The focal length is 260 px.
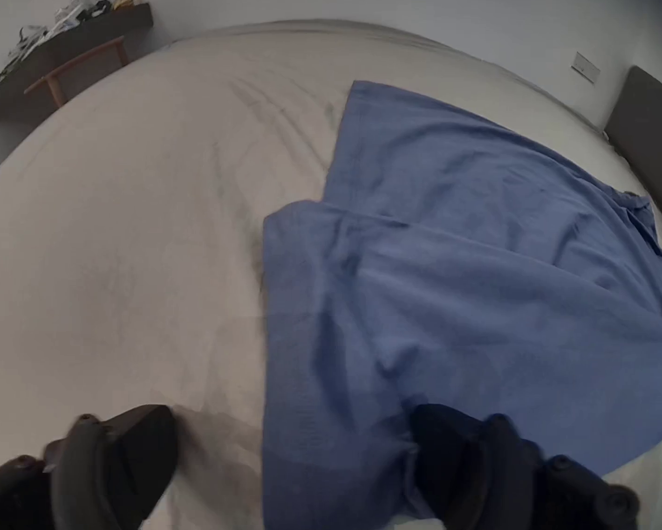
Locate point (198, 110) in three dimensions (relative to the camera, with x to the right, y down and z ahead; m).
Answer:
(-0.137, -0.173, 0.234)

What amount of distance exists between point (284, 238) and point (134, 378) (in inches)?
4.24

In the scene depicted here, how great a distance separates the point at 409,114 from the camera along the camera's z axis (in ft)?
0.83

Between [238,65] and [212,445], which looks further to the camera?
[238,65]

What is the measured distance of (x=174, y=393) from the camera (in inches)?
3.53

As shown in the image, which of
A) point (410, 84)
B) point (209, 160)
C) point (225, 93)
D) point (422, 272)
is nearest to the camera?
point (422, 272)

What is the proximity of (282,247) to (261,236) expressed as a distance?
0.046 ft

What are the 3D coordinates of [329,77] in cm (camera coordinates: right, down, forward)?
(0.7, -25.6, 30.7)

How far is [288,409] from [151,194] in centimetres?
16.7

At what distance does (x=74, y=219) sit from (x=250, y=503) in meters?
0.23

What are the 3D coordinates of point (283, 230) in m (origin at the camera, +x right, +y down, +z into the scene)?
(-0.026, -0.020, 0.145)

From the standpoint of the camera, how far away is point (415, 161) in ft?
0.65

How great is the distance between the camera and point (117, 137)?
0.21 meters

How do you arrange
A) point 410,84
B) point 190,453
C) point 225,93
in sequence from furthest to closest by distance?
1. point 410,84
2. point 225,93
3. point 190,453

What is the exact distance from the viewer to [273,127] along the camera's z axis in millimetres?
210

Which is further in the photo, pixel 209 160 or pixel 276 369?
pixel 209 160

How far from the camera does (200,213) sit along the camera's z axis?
14.6cm

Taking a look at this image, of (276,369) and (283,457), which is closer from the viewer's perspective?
(283,457)

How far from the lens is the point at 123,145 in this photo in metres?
0.20

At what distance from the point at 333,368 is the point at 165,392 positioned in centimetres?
8.0

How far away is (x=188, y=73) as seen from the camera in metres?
0.34

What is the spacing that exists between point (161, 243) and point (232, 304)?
0.06m

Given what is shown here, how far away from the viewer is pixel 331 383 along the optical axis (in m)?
0.12
